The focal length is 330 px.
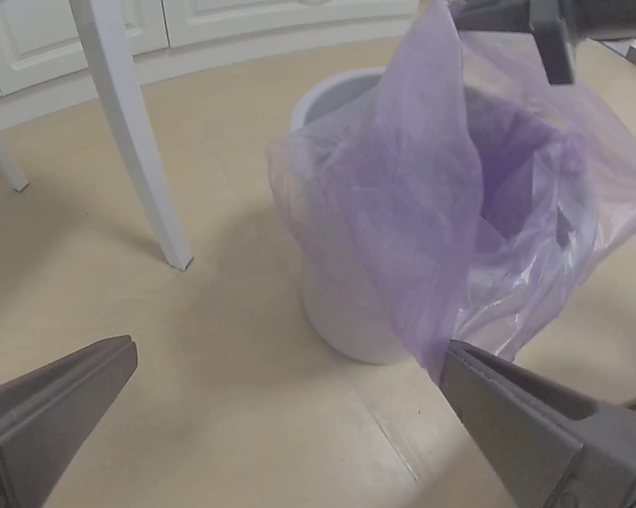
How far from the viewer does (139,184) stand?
27.2cm

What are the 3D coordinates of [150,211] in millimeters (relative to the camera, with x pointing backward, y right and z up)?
(-306, -172, 39)

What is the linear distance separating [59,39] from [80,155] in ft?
0.858

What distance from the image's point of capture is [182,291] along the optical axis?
38.5 cm

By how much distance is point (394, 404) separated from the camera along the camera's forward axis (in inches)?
13.57

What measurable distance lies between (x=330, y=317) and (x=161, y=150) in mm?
429

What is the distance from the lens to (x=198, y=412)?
0.315 m

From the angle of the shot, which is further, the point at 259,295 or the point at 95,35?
the point at 259,295

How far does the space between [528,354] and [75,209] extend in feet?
2.228

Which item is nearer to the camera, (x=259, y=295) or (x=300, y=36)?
(x=259, y=295)

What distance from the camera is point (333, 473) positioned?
0.987 feet

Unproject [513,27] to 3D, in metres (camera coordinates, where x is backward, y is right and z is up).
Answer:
(-0.149, 0.122, 0.126)

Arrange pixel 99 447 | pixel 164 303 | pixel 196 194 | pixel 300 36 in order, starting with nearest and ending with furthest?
pixel 99 447 → pixel 164 303 → pixel 196 194 → pixel 300 36

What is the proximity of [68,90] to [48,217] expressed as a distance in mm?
357

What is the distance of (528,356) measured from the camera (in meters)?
0.383

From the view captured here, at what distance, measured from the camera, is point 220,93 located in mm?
639

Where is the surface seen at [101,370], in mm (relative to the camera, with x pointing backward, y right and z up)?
(-75, -56, -34)

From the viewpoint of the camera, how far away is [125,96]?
0.640 feet

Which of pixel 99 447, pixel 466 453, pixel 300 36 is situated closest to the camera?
pixel 99 447

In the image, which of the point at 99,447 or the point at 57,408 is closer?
the point at 57,408

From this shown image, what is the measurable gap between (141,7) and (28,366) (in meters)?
0.677

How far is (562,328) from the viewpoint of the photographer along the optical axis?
407 millimetres

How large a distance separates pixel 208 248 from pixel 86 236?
0.623ft
